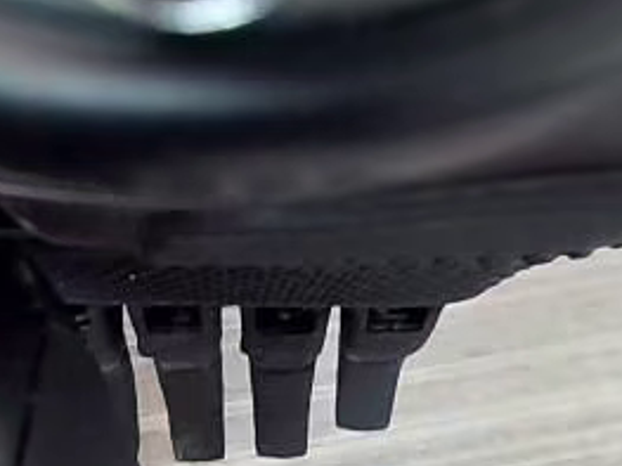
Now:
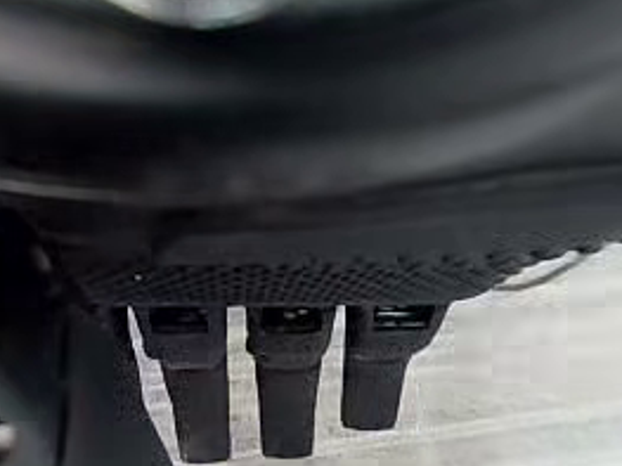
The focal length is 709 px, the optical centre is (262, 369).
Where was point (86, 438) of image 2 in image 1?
on the gripper
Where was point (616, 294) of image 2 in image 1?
hidden
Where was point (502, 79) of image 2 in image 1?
on the gripper
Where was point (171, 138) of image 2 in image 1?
on the gripper
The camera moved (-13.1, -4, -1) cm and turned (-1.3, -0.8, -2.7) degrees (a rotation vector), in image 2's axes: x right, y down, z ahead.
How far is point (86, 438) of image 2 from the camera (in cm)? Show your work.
In image 1: it moves with the camera, so can't triangulate
Depth by eye ≈ 7.1 cm
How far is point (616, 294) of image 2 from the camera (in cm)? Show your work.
In image 1: hidden, so can't triangulate
Depth by eye ≈ 62.5 cm
